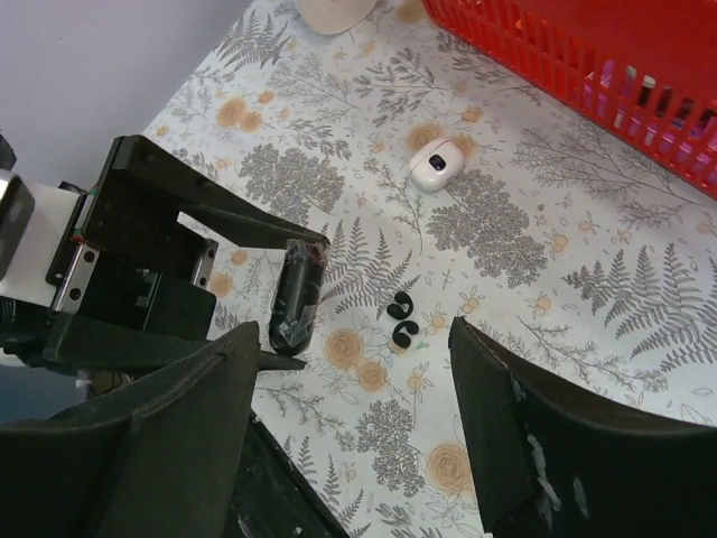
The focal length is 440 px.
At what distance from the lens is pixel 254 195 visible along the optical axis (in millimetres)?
537

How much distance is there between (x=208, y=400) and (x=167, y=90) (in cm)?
72.9

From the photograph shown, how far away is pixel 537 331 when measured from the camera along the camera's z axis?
0.38m

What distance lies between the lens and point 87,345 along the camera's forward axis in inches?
7.98

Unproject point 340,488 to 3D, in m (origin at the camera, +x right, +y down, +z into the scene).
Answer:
(-0.017, 0.198, 0.405)

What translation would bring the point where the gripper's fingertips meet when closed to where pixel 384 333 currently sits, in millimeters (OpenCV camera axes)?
(27, 39, 281)

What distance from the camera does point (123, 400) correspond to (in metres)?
0.08

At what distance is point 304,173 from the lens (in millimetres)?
519

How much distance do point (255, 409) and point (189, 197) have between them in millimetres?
283

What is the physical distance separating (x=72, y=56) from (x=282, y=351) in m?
0.59

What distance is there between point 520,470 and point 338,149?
46.7 cm

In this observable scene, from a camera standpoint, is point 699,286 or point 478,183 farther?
point 478,183

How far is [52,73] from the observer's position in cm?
57.7

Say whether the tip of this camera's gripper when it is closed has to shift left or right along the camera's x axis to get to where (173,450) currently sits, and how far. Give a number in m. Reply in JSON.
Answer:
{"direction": "left", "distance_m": 0.032}

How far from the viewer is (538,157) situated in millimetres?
423

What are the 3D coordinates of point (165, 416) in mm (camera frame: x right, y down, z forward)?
(-34, 25, 76)

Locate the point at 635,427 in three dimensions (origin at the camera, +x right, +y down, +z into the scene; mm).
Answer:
(39, 22, 62)

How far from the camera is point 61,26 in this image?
552 millimetres

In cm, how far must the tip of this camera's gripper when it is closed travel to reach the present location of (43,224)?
17.0

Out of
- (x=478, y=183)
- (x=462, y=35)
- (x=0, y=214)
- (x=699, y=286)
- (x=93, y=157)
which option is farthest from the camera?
(x=93, y=157)

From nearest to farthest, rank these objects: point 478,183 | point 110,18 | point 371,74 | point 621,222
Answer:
point 621,222 → point 478,183 → point 371,74 → point 110,18

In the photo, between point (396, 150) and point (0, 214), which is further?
point (396, 150)

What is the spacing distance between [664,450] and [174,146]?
2.201 feet

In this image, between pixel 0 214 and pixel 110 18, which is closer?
pixel 0 214

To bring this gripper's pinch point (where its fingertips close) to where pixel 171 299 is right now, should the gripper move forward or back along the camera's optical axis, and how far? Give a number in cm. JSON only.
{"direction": "forward", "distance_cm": 11.3}

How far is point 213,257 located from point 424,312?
207mm

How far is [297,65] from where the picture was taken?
572 millimetres
